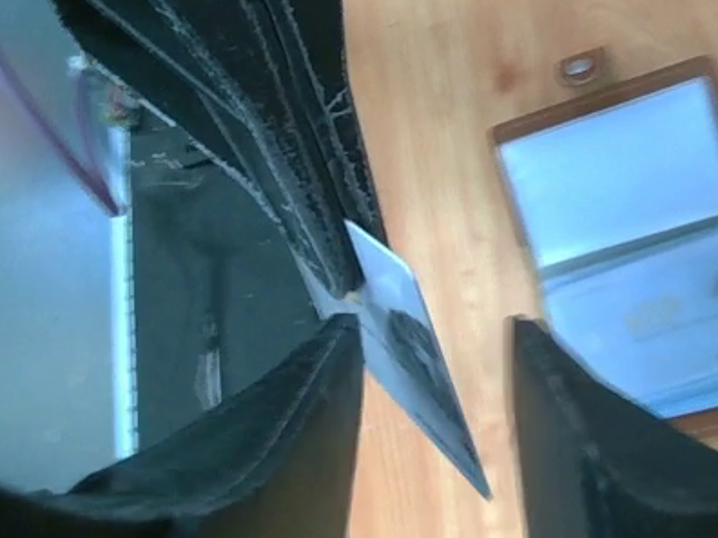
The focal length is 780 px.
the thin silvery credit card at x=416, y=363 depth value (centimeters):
14
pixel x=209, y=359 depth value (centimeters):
42
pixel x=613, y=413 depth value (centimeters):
9
